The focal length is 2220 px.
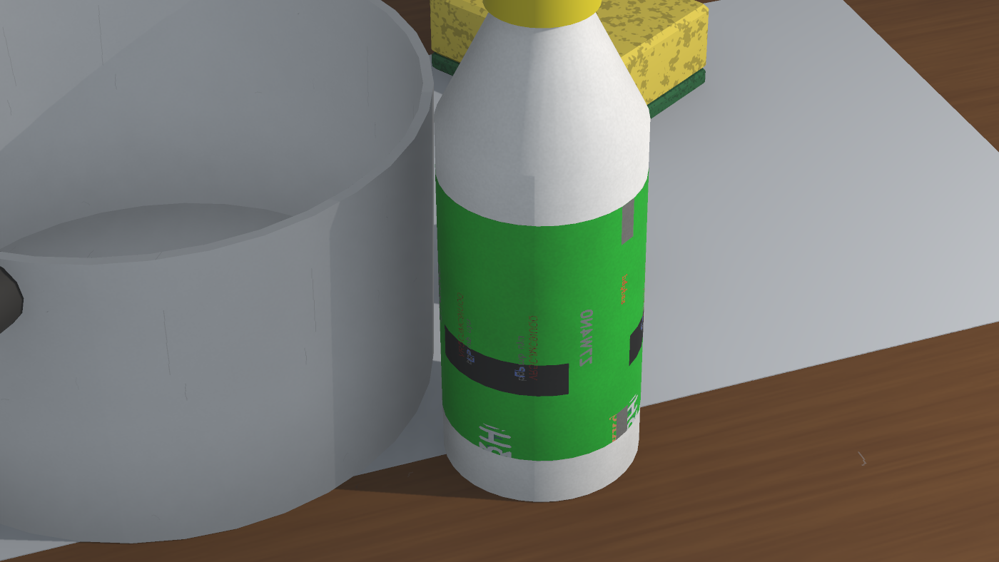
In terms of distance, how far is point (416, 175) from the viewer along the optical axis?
60.4 cm

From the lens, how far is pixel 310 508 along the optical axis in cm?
61.9

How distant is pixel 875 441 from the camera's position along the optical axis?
25.18 inches

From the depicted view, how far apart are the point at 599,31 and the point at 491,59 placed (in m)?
0.028

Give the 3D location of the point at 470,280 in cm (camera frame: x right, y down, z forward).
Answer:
(-0.8, 0.0, 58.4)

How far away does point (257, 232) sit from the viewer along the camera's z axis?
560 millimetres

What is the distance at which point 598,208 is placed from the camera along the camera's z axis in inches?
22.30

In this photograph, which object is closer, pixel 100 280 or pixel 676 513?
pixel 100 280

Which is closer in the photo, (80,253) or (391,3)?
(80,253)

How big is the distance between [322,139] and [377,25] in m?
0.059

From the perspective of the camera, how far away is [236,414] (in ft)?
1.929

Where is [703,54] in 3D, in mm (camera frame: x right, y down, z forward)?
(73, -81, 794)

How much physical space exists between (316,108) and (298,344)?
0.439 ft

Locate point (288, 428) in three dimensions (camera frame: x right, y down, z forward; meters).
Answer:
(-0.057, 0.040, 0.600)

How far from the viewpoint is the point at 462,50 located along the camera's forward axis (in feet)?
2.619

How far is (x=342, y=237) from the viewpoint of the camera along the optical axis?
22.77 inches

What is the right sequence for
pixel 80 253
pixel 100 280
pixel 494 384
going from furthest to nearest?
1. pixel 80 253
2. pixel 494 384
3. pixel 100 280

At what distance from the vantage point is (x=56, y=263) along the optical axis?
21.66 inches

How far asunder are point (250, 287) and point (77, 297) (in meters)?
0.043

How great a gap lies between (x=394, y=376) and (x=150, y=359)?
3.31 inches

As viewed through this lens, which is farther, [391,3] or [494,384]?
[391,3]

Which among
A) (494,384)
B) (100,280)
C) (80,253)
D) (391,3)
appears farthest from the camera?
(391,3)

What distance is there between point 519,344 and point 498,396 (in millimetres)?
20
